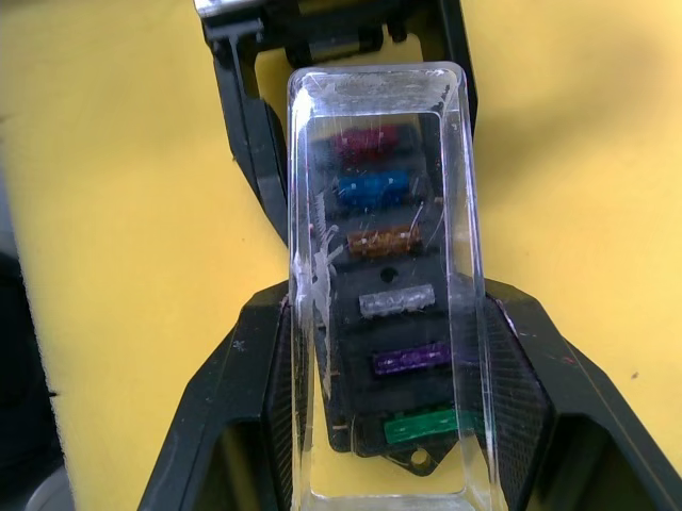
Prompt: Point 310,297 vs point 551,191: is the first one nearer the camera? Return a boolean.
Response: True

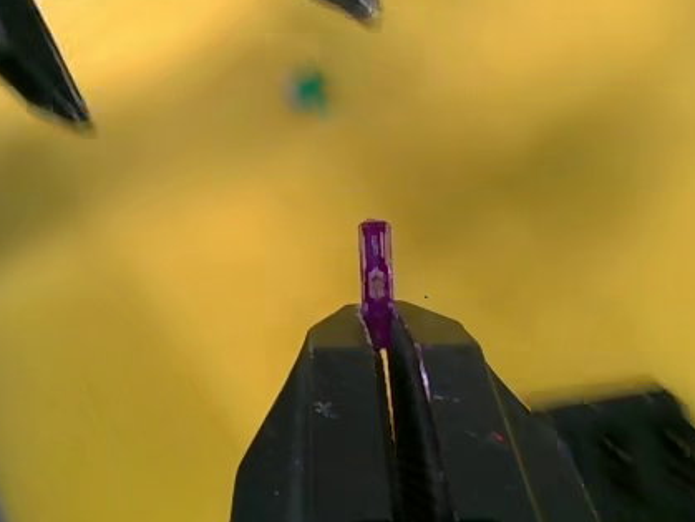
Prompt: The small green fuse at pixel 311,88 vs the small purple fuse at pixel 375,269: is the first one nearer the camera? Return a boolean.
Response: False

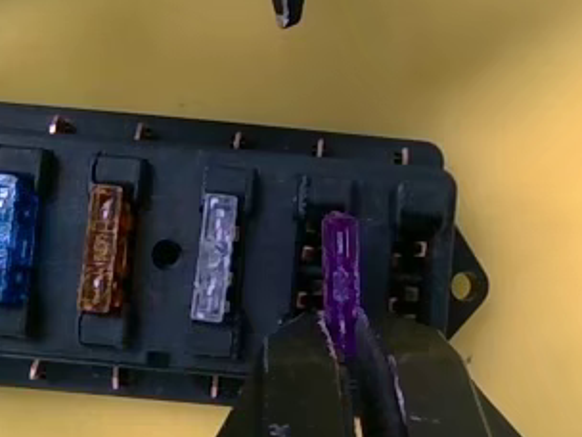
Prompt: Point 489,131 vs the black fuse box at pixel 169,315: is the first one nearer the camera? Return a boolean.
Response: False

